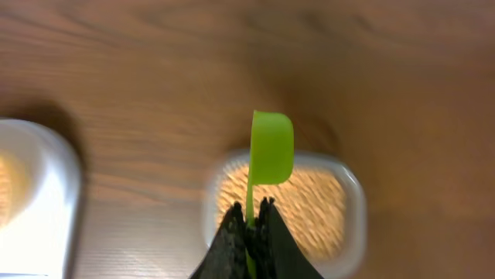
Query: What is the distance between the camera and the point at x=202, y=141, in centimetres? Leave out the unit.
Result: 32.2
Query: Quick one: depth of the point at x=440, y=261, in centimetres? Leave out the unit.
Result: 33.3
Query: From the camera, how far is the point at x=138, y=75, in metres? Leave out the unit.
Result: 0.325
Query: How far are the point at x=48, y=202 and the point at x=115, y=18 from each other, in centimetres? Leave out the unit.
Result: 23.9
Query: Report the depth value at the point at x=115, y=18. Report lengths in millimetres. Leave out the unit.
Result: 332
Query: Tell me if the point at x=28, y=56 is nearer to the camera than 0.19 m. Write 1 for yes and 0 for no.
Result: 0
